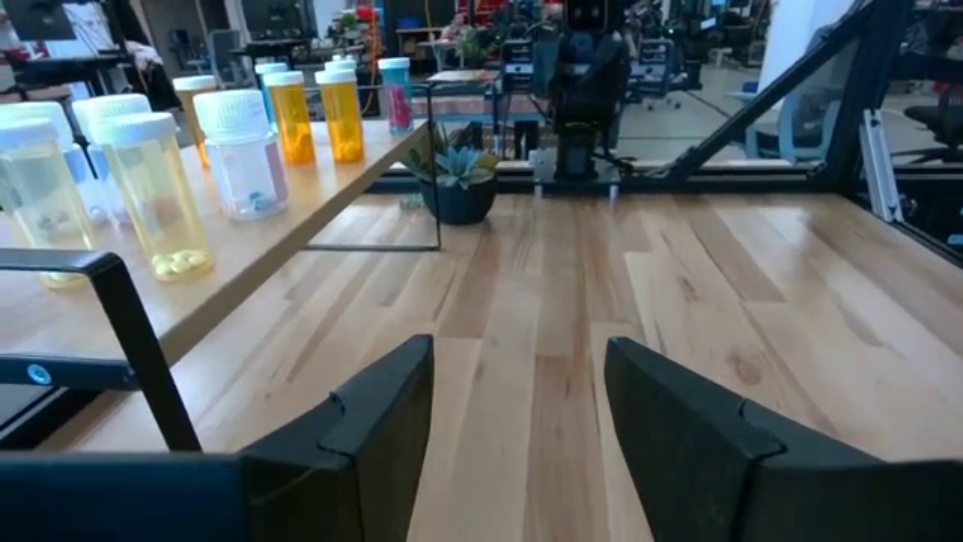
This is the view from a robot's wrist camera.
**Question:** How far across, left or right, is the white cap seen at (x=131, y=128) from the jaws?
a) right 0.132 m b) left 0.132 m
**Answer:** b)

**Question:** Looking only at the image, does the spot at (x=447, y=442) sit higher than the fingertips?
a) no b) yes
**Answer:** a)

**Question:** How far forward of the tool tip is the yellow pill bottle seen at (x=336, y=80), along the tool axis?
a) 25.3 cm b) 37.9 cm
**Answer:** a)

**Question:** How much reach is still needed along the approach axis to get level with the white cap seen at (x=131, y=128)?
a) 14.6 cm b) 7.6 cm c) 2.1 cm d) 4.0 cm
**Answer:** b)

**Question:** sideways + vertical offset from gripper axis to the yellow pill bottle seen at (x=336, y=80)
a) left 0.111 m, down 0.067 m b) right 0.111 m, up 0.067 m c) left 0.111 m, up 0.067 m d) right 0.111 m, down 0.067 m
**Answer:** c)

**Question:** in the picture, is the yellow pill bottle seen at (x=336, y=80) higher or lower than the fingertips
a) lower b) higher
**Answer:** b)

